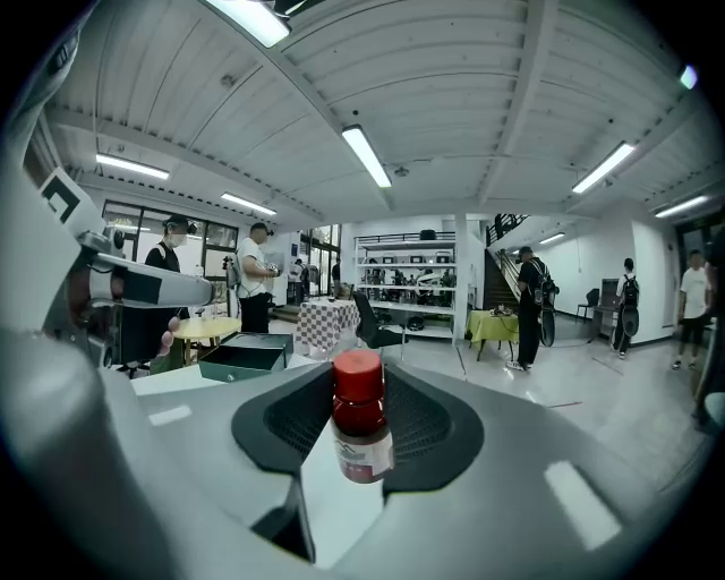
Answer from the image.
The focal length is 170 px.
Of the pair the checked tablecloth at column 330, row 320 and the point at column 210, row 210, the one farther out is the point at column 210, row 210.
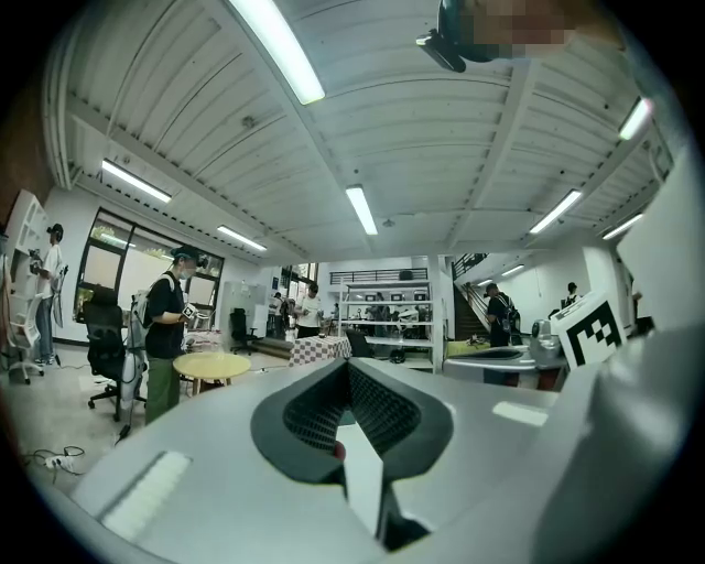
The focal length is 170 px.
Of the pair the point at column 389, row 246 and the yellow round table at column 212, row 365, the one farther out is the point at column 389, row 246.
